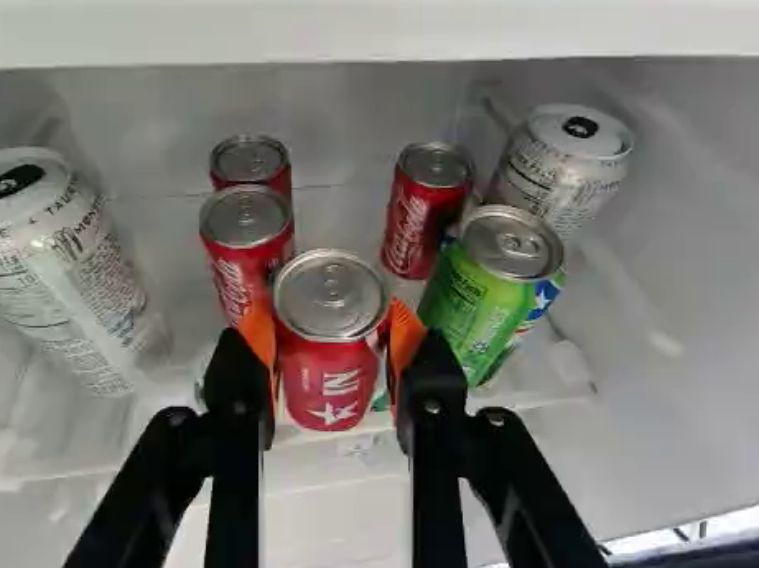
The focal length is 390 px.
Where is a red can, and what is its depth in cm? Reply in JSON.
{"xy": [330, 374], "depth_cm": 15.7}
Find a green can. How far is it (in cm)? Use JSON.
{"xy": [489, 292], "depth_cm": 19.7}
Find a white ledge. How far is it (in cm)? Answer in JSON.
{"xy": [318, 17], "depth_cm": 7.7}
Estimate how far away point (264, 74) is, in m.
0.352
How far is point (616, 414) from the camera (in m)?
0.259
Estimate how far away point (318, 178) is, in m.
0.434
